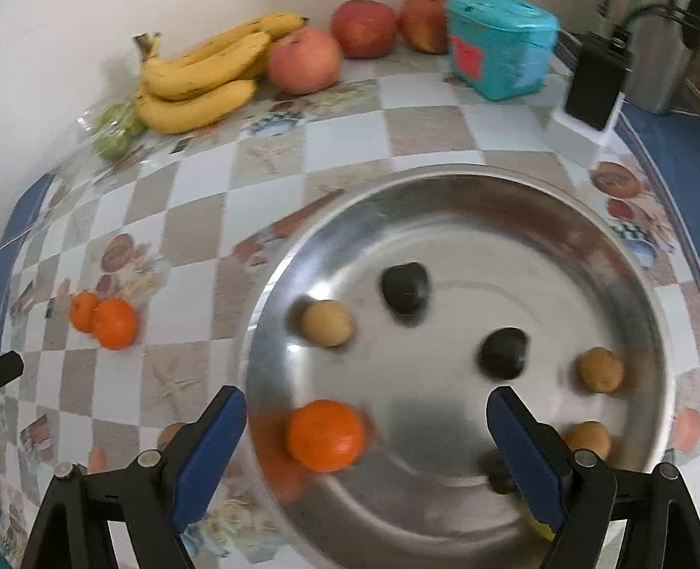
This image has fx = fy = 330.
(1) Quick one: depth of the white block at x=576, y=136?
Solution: About 18.9 cm.
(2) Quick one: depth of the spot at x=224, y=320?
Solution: About 21.1 cm.
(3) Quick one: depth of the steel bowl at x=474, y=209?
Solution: About 18.9 cm.
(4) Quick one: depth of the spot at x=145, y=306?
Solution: About 23.3 cm.
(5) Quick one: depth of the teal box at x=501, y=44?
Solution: About 19.0 cm.
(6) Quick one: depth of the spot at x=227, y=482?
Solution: About 16.7 cm.
